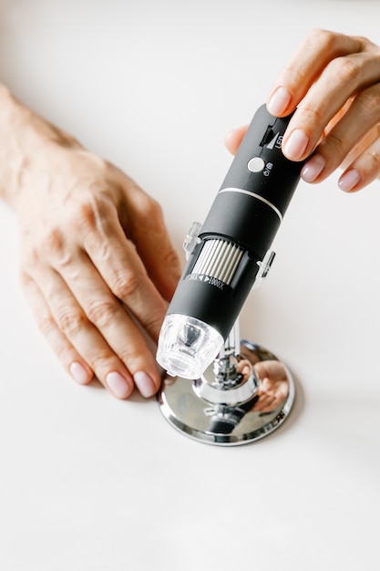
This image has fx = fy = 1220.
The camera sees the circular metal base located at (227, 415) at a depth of 60.0 centimetres.
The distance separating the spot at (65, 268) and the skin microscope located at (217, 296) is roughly 15.4 centimetres.
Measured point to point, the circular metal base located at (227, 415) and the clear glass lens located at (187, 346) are 7.9 centimetres apart.
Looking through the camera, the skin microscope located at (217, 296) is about 52.7 centimetres away.
